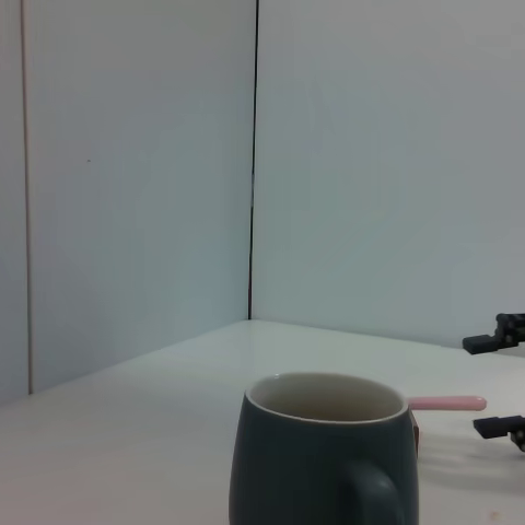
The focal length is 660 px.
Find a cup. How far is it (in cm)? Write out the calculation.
Location: (324, 456)
Edges: (235, 448), (415, 448)
Span in pixels = 415 - 235 = 180 px
True span ≈ 8.3 cm
Distance = focal length × true span / span in pixels = 660 × 8.3 / 180 = 30.4 cm
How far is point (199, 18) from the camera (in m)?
0.778
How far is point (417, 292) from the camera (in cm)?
83.3
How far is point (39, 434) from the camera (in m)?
0.511
